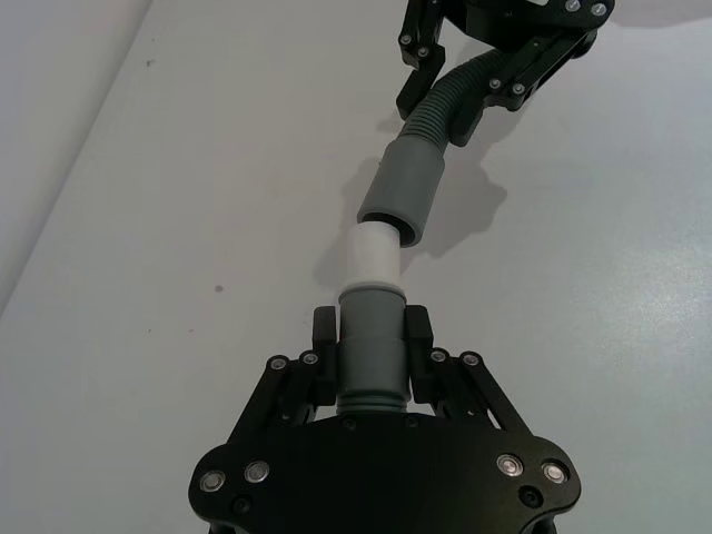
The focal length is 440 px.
[request] In this picture, how far from the camera is the spot at pixel (455, 289)? (in millimeters) No need to be exact.
[reply] 236
[request] Say whether the spot at pixel (542, 491) is located less than 40 millimeters from the camera that shot this.
[reply] Nope
[request] From the camera, how far is the spot at pixel (383, 456)? (in millimeters) No need to be exact.
[reply] 96
[request] dist the spot at pixel (361, 21) to the spot at pixel (383, 456)? (in millimeters) No need to be exact.
[reply] 413
[request] From this vantage point, how far off is the spot at pixel (533, 485)? (in millimeters) No need to be exact.
[reply] 91
[request] Which sits closer to the camera, the spot at pixel (361, 21) or the spot at pixel (87, 402), in this frame?
[reply] spot at pixel (87, 402)
[request] How far does the spot at pixel (20, 334) lie from the point of view of this shot? (in millimeters) No need to be exact.
[reply] 241
